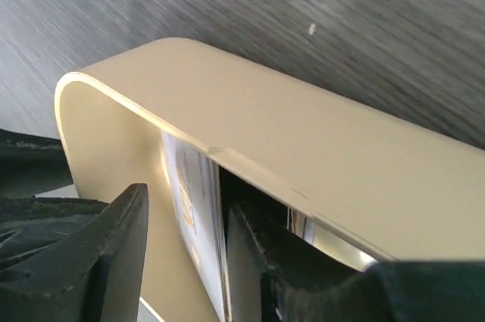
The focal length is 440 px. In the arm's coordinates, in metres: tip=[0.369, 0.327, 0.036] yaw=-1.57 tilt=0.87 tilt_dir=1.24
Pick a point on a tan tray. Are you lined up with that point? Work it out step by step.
Tan tray: pixel (417, 195)
Where the gripper would land if lowered straight down: (193, 188)
Error right in the picture: about 0.068 m
Error up in the picture: about 0.046 m
Picture right, in the arm's axes = (cos(yaw), sin(yaw)) = (cos(-1.57), sin(-1.57)) = (0.001, -1.000)
Picture up, in the arm's axes = (-sin(yaw), cos(yaw)) = (1.000, 0.001)
Move = error right * picture right + error up * picture up = 0.068 * (0.001, -1.000) + 0.046 * (1.000, 0.001) = (0.046, -0.068) m
Goal = tip + move = (0.369, 0.327) + (0.046, -0.068) = (0.415, 0.259) m
Distance to move = sqrt(0.046^2 + (-0.068)^2) = 0.082 m
Lined up (within 0.02 m)? 0.082 >= 0.02, so no
